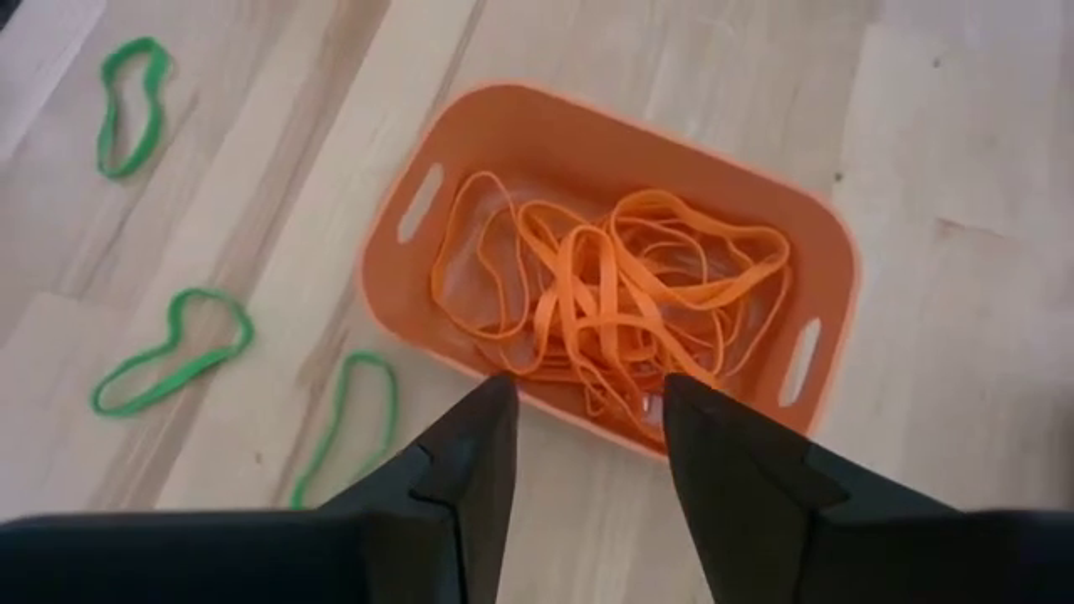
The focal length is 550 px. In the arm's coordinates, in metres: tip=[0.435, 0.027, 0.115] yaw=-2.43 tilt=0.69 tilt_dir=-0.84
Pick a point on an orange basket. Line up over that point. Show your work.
Orange basket: pixel (440, 188)
Where the gripper would land: (570, 444)
Error right in the picture ≈ -0.051 m
Error up in the picture ≈ 0.093 m
Picture right, in the arm's axes = (cos(yaw), sin(yaw)) = (cos(-2.43), sin(-2.43)) = (-0.757, -0.653)
Picture up, in the arm's axes = (-sin(yaw), cos(yaw)) = (0.653, -0.757)
Move = error right * picture right + error up * picture up = -0.051 * (-0.757, -0.653) + 0.093 * (0.653, -0.757) = (0.099, -0.037) m
Goal = tip + move = (0.435, 0.027) + (0.099, -0.037) = (0.534, -0.010) m
Distance to move = sqrt(0.099^2 + (-0.037)^2) = 0.106 m
Lined up to begin with (within 0.02 m)? 0.106 >= 0.02, so no
